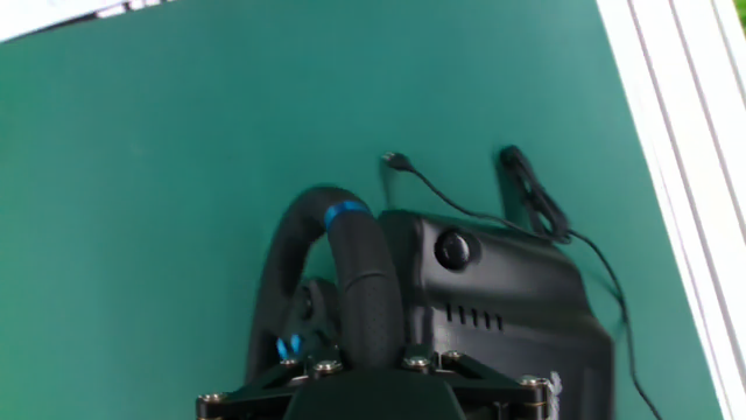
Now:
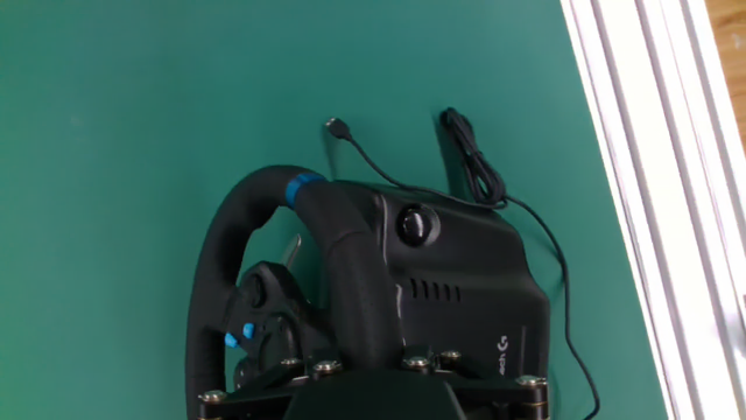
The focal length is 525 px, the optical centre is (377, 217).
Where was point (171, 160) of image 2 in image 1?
[228, 189]
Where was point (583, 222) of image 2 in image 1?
[643, 260]
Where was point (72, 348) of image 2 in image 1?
[112, 381]
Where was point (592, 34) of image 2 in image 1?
[647, 78]
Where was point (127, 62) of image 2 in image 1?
[188, 92]
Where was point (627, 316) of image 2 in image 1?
[689, 357]
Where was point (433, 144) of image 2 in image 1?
[491, 179]
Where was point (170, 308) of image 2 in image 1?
[219, 340]
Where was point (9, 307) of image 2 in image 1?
[48, 336]
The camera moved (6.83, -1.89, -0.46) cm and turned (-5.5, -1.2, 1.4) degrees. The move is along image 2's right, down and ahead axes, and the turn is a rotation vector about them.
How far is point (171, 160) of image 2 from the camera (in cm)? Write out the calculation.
In image 1: (228, 189)
Lens distortion: small
Corrected for the turn = (228, 189) rotated by (5.5, 1.2, -1.4) degrees = (237, 142)
Disparity in x = 237 - 171 = 66 px
Pixels from centre = 237 - 377 = -140 px
Depth = (focal length * move right - pixels from centre * move ahead) / disparity = (525 * 6.83 - (-140) * (-0.46)) / 66 = (3585.75 - 64.4) / 66 = 3521.35 / 66 = 53.4 cm
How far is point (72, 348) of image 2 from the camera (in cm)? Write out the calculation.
In image 1: (112, 381)
Lens distortion: small
Corrected for the turn = (112, 381) rotated by (5.5, 1.2, -1.4) degrees = (135, 332)
Disparity in x = 135 - 72 = 63 px
Pixels from centre = 135 - 377 = -242 px
Depth = (focal length * move right - pixels from centre * move ahead) / disparity = (525 * 6.83 - (-242) * (-0.46)) / 63 = (3585.75 - 111.32) / 63 = 3474.43 / 63 = 55.1 cm
